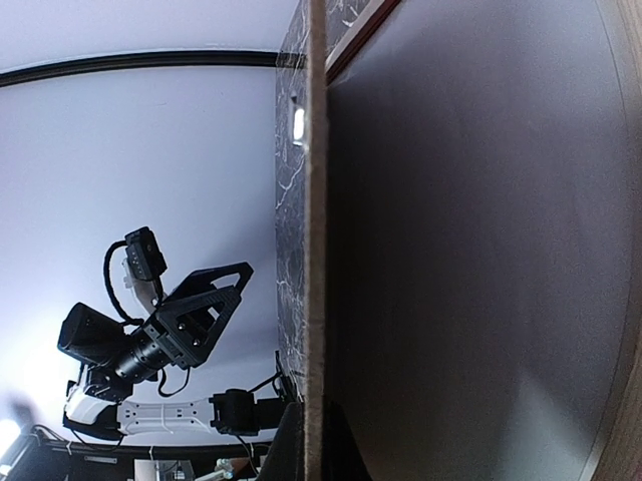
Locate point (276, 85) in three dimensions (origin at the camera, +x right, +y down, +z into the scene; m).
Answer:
(-0.080, -0.352, 0.721)

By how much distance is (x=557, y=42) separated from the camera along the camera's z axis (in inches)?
3.37

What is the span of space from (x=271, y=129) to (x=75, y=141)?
49.0 cm

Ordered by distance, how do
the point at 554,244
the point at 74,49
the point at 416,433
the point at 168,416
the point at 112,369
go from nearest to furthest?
the point at 554,244
the point at 416,433
the point at 112,369
the point at 168,416
the point at 74,49

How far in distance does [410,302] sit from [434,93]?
0.123 metres

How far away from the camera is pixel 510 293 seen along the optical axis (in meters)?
0.122

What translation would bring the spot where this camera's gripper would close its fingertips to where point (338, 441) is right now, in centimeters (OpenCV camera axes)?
(0.6, -0.6, -2.4)

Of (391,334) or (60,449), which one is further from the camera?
(60,449)

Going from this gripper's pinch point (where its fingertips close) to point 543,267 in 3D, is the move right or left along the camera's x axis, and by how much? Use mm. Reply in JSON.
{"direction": "right", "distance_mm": 83}

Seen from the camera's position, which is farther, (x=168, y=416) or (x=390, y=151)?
(x=168, y=416)

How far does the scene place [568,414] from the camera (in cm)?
8.7

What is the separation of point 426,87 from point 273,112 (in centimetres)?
66.7

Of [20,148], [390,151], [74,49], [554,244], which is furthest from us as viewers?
[20,148]

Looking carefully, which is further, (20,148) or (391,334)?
(20,148)

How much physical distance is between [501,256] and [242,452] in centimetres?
89.7

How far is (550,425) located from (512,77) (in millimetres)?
135

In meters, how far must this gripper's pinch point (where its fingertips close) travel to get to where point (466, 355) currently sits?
0.092

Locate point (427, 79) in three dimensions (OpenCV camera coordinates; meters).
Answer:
(0.065, -0.090, 0.170)

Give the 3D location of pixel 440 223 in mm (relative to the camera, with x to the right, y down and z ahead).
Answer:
(67, -9, 171)

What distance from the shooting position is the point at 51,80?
0.643 metres

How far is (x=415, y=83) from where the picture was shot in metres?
0.183

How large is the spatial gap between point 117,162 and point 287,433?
812mm

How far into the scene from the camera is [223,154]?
761mm

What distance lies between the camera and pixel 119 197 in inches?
28.12

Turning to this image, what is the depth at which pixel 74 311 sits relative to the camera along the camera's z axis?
31.7 cm

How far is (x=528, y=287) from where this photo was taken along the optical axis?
0.113 metres

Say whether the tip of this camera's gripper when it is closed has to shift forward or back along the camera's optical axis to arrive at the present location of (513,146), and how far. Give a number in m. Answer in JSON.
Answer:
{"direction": "forward", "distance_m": 0.023}
